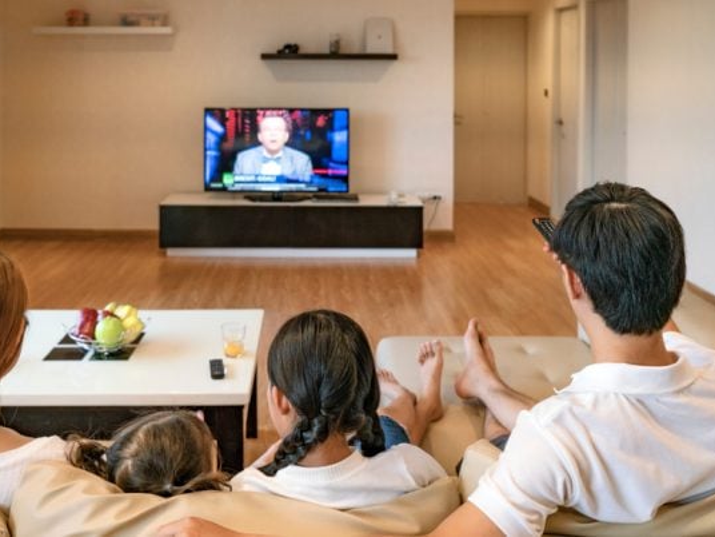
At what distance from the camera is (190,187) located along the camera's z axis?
7854mm

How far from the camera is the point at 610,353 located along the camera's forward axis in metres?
1.27

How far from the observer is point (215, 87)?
770cm

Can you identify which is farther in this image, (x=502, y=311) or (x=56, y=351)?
(x=502, y=311)

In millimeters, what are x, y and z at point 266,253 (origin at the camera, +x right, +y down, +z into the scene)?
(-755, -127, 7294)

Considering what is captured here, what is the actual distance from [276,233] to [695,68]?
3328mm

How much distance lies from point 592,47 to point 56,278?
16.7 feet

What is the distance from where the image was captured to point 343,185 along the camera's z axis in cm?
738

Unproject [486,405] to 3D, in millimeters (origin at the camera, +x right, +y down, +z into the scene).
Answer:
(333, 354, 2306)

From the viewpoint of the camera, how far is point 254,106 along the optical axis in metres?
7.69

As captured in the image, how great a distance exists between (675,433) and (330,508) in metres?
0.49

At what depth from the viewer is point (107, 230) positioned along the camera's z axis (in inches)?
312

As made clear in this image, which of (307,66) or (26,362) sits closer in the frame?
(26,362)

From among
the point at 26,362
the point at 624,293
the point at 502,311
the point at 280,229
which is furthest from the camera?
the point at 280,229

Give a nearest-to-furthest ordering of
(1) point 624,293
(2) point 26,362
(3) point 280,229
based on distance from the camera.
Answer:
(1) point 624,293 → (2) point 26,362 → (3) point 280,229

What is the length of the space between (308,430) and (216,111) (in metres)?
6.18

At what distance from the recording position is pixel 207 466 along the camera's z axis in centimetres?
132

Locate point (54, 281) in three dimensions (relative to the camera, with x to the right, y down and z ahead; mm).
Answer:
(-2130, 89, 6147)

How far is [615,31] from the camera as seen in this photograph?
26.1ft

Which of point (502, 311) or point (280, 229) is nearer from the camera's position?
point (502, 311)

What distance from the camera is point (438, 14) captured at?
770 cm

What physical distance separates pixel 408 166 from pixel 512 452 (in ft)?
22.3

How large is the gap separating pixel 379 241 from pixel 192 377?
4702 mm
